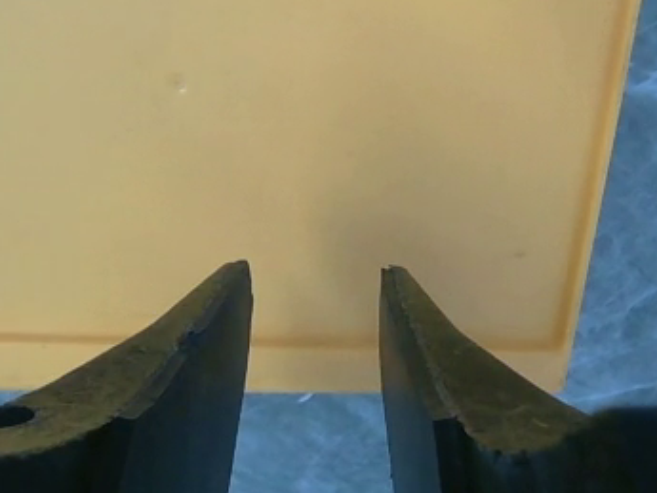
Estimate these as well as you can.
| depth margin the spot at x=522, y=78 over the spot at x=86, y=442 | 12 centimeters |
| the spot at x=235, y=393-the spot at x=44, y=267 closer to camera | The spot at x=235, y=393 |
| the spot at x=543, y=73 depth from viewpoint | 19 centimeters |
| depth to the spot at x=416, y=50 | 18 centimeters |
